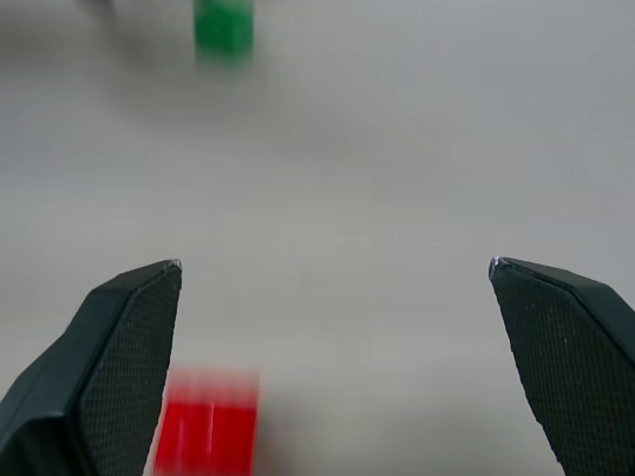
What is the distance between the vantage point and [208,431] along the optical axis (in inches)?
5.72

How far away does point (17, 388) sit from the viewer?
0.059 m

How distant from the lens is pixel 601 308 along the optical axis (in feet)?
0.241

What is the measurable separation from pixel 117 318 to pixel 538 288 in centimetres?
7.2

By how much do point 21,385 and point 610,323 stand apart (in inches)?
3.25

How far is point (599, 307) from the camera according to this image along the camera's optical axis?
74mm

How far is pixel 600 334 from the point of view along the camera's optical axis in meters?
0.070

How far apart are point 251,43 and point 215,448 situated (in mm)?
276

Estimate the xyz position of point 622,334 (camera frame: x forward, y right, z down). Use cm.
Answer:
(6.9, 4.3, 1.4)

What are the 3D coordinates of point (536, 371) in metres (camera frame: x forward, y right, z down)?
(0.087, 0.040, 0.024)

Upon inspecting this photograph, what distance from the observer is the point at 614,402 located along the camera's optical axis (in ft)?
0.221

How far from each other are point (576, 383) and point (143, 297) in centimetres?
7.1

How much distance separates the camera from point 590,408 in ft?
0.236

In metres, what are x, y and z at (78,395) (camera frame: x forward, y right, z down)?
(0.058, -0.030, 0.020)

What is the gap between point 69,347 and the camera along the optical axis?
6.3 cm

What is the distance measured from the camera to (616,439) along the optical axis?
0.220 ft
